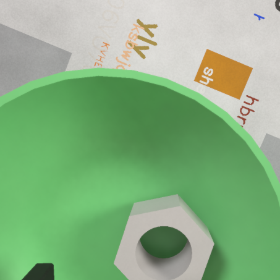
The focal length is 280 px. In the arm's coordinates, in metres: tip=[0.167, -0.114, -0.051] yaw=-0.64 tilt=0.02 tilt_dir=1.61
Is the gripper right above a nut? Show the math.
Nut: at (167, 269)
Spot straight below the gripper: (180, 247)
Error right in the picture ≈ -0.007 m
Error up in the picture ≈ -0.004 m
Picture right, in the arm's axes = (cos(yaw), sin(yaw)) = (cos(-0.64), sin(-0.64)) = (0.802, -0.597)
Picture up, in the arm's axes = (-sin(yaw), cos(yaw)) = (0.597, 0.802)
Move = error right * picture right + error up * picture up = -0.007 * (0.802, -0.597) + (-0.004) * (0.597, 0.802) = (-0.008, 0.001) m
New position = tip + move = (0.167, -0.114) + (-0.008, 0.001) = (0.159, -0.113) m
Length of the move = sqrt((-0.008)^2 + 0.001^2) = 0.008 m
Lined up (within 0.02 m)? 0.008 < 0.02, so yes
